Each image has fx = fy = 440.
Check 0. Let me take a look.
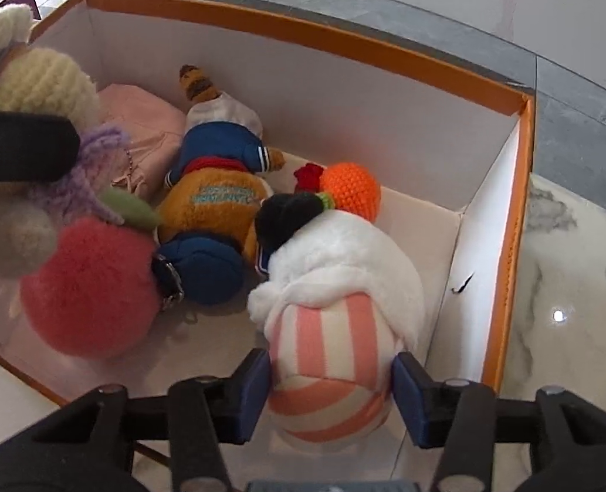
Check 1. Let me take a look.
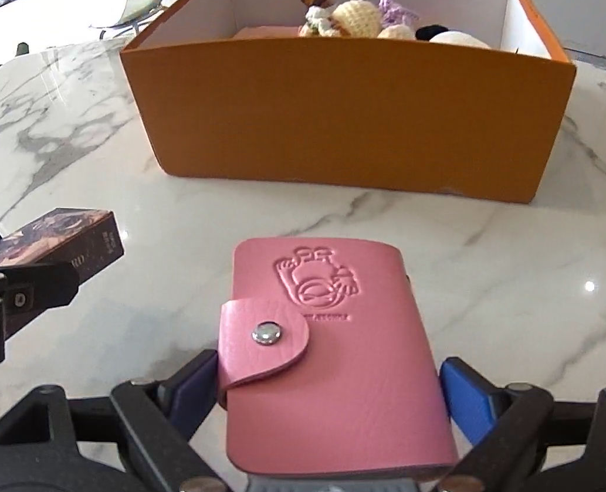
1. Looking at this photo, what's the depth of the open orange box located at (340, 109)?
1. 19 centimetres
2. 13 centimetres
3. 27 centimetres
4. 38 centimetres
3.
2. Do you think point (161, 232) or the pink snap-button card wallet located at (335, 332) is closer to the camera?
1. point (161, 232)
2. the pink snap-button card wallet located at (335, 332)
2.
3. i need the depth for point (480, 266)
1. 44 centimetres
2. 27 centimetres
2.
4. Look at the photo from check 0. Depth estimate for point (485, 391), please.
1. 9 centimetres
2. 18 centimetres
1.
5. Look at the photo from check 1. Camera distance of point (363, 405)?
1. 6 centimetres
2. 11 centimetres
2.
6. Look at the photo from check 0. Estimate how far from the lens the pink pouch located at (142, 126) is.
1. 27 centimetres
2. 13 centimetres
1.
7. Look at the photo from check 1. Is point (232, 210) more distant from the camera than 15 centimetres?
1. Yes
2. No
1.
